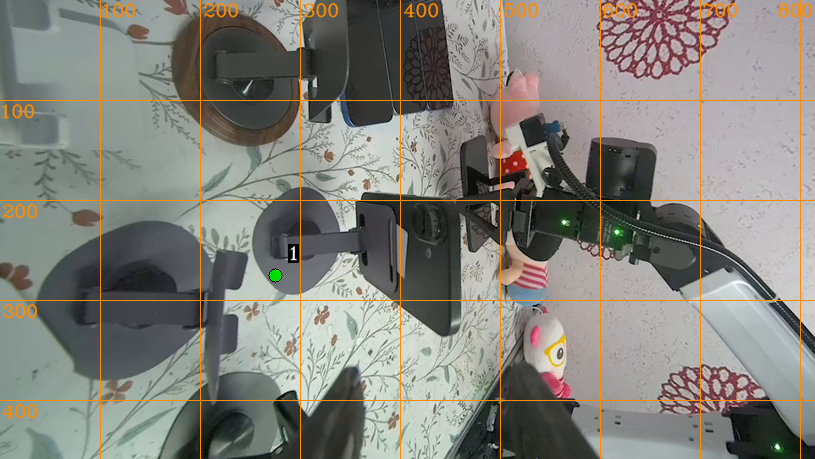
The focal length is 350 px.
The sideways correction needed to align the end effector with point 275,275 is 13.5 cm left.
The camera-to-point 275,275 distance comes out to 28.8 cm.
